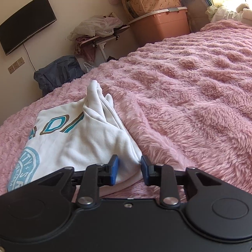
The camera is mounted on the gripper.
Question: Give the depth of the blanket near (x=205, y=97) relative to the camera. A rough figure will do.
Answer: Roughly 24 centimetres.

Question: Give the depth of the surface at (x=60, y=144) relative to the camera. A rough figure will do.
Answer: Roughly 24 centimetres.

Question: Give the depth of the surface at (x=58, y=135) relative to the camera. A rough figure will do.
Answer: Roughly 27 centimetres.

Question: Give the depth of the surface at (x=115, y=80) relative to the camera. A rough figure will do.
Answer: Roughly 42 centimetres.

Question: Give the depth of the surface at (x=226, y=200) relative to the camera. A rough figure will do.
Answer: Roughly 5 centimetres.

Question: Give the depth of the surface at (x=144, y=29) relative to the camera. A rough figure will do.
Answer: Roughly 116 centimetres.

